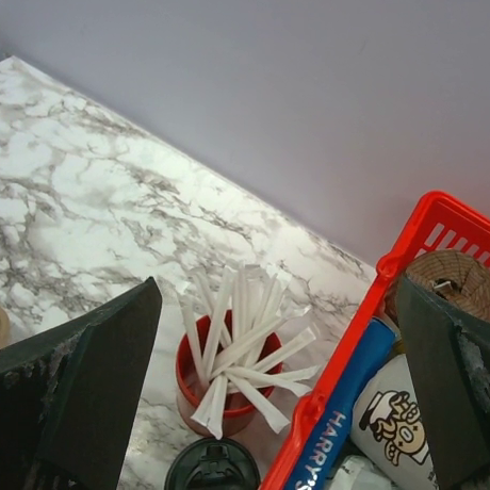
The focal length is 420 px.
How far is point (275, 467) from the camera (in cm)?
29.3
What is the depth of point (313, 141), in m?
0.595
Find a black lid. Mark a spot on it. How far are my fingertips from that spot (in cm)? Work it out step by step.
Where the fingertips would meet: at (276, 292), depth ≈ 14.9 cm
Black lid: at (213, 463), depth ≈ 39.5 cm
Ahead = object depth - fingertip depth = 39.5 - 14.9 = 24.6 cm
Right of the fingertips ≈ -7.0 cm
Down from the fingertips ≈ 19.7 cm
Distance = √(ahead² + right² + down²) = √(24.6² + (-7.0)² + 19.7²) = 32.3 cm
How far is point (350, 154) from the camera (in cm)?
58.0
